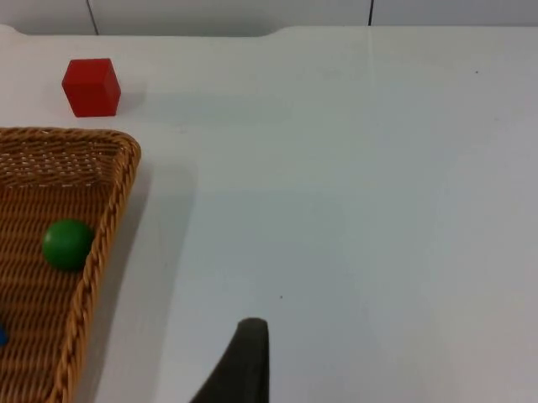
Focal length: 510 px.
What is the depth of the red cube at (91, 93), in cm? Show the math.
True size ≈ 6.6 cm
Opposite edges: (90, 59), (92, 116)
Apparent size = √((92 - 90)² + (116 - 59)²) = 57 px
Distance = focal length · true size / apparent size = 510 · 6.6 / 57 = 59.1 cm
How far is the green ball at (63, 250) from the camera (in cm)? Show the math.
True size ≈ 4.4 cm
Opposite edges: (58, 269), (74, 219)
Apparent size = √((74 - 58)² + (269 - 219)²) = 52 px
Distance = focal length · true size / apparent size = 510 · 4.4 / 52 = 43.2 cm
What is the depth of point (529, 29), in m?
0.713
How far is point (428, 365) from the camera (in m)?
0.404
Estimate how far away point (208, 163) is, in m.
0.561
